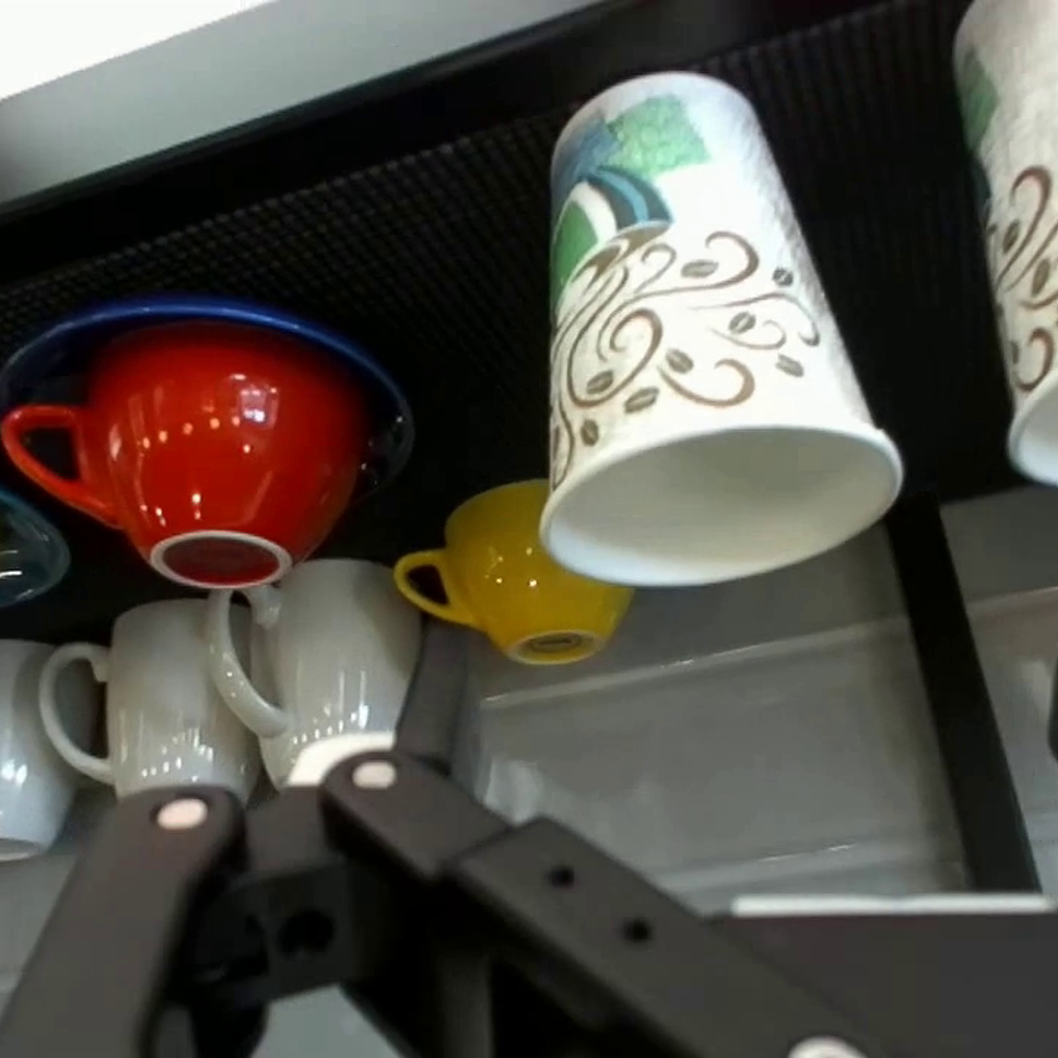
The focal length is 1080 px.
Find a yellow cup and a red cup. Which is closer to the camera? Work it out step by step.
Yellow cup: pixel (545, 612), depth ≈ 46.9 cm
Red cup: pixel (219, 423), depth ≈ 33.3 cm
Compare the depths: 33.3 < 46.9
Closer to the camera: red cup
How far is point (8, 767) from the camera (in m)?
0.555
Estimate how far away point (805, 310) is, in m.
0.248
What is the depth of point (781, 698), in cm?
53.0
